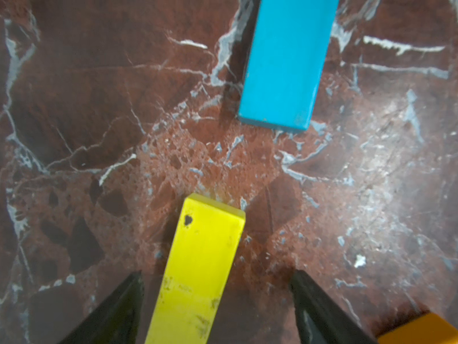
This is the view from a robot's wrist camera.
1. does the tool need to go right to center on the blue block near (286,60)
yes
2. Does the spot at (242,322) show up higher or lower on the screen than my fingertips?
lower
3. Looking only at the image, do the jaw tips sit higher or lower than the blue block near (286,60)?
lower
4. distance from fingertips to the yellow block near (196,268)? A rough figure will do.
around 14 millimeters
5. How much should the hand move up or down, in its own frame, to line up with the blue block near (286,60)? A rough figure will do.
90 millimeters up
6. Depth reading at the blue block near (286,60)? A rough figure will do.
around 76 millimeters
